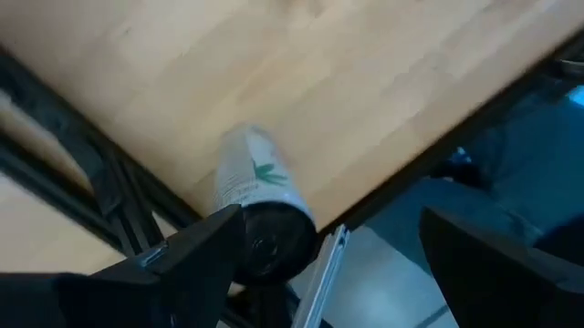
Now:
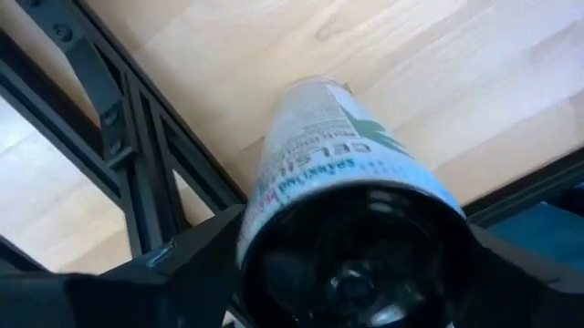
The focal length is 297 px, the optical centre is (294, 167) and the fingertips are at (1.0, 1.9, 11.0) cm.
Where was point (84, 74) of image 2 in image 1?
[75, 152]
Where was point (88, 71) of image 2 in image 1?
[78, 149]
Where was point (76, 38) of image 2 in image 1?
[65, 128]
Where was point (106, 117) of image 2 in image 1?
[95, 180]
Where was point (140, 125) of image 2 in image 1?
[121, 181]
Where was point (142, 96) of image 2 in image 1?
[118, 159]
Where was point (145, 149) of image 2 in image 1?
[128, 196]
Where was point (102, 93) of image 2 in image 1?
[90, 163]
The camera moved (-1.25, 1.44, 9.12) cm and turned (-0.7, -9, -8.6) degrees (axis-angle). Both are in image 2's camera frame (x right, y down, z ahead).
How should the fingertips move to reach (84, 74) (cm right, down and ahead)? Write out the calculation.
Match in image 1: (75, 152)
Lens distortion: small
Corrected for the turn = (75, 152) rotated by (0.7, 9, 8.6) degrees = (144, 124)
Shift in x = 144 - 84 = 60 px
Pixels from centre = 144 - 294 = -150 px
Depth = (focal length * move right - pixels from centre * move ahead) / shift = (297 * (-1.25) - (-150) * 9.12) / 60 = (-371.25 - (-1368)) / 60 = 996.75 / 60 = 16.6 cm
Right of the camera ≈ -11.9 cm
Down from the camera ≈ -5.3 cm
Offset = (right, down, depth) - fingertips = (-11.9, -5.3, 16.6) - (1.0, 1.9, 11.0) = (-12.9, -7.2, 5.6) cm
Would the fingertips close on that exact spot? no
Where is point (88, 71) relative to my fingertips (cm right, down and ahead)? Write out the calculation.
Match in image 1: (78, 149)
Lens distortion: small
Corrected for the turn = (78, 149) rotated by (0.7, 9, 8.6) degrees = (147, 121)
Shift in x = 147 - 88 = 59 px
Pixels from centre = 147 - 294 = -147 px
Depth = (focal length * move right - pixels from centre * move ahead) / shift = (297 * (-1.25) - (-147) * 9.12) / 59 = (-371.25 - (-1340.64)) / 59 = 969.39 / 59 = 16.4 cm
Right of the camera ≈ -11.5 cm
Down from the camera ≈ -5.4 cm
Offset = (right, down, depth) - fingertips = (-11.5, -5.4, 16.4) - (1.0, 1.9, 11.0) = (-12.5, -7.3, 5.4) cm
Would the fingertips close on that exact spot? no
